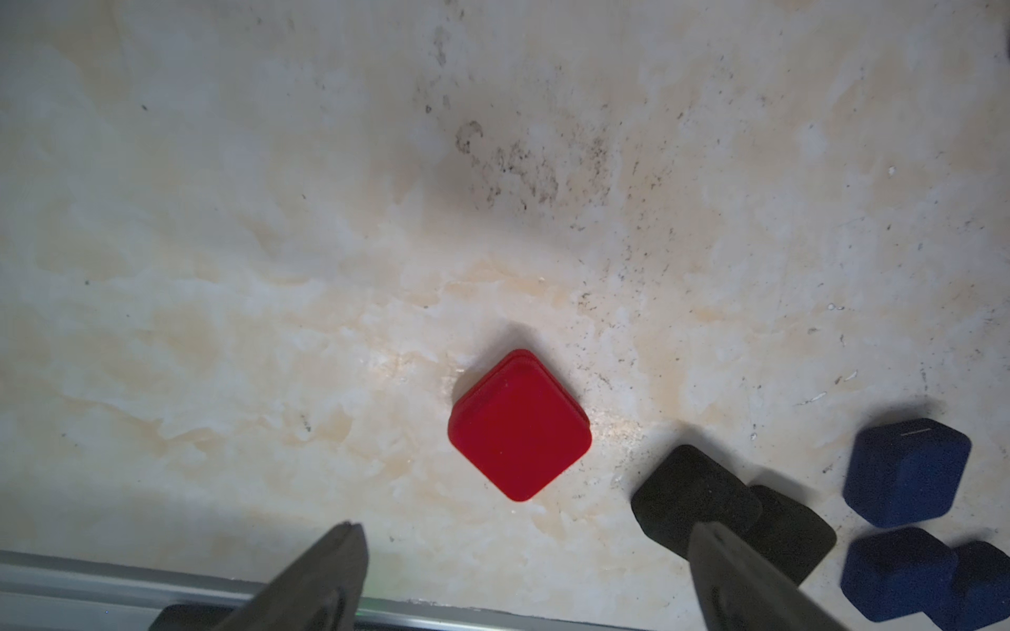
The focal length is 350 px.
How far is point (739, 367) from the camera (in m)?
0.196
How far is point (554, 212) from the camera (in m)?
0.158
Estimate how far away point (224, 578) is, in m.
0.199
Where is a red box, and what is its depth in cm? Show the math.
Position in the image: (517, 421)
Edges: (478, 383), (560, 473)
Size in the image = sqrt((560 - 478)^2 + (473 - 383)^2) = 122 px
True size ≈ 5.9 cm
Distance from the camera = focal length * true size / size in the image = 350 * 5.9 / 122 = 16.9 cm
